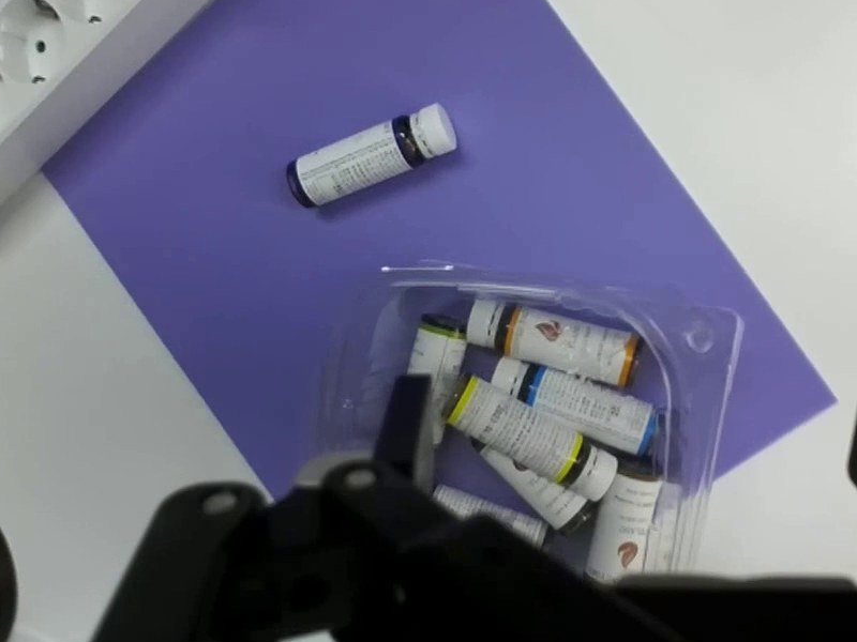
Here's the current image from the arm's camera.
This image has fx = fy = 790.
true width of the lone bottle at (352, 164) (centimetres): 2.4
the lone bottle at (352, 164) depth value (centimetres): 35.4
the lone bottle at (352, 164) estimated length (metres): 0.080
